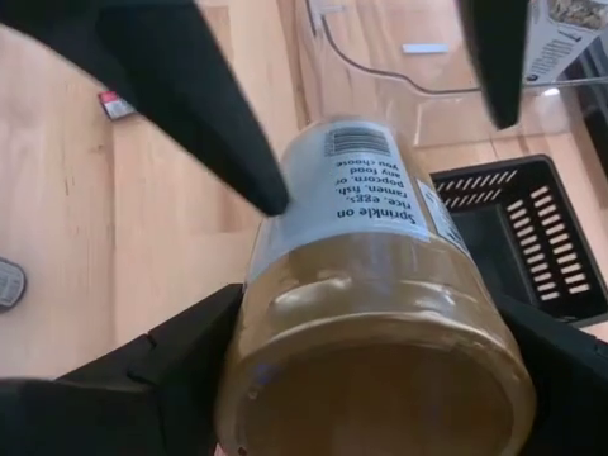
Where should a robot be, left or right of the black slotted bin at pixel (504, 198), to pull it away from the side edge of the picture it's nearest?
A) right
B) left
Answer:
B)
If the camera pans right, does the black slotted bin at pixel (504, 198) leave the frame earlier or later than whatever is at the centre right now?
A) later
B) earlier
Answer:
A)
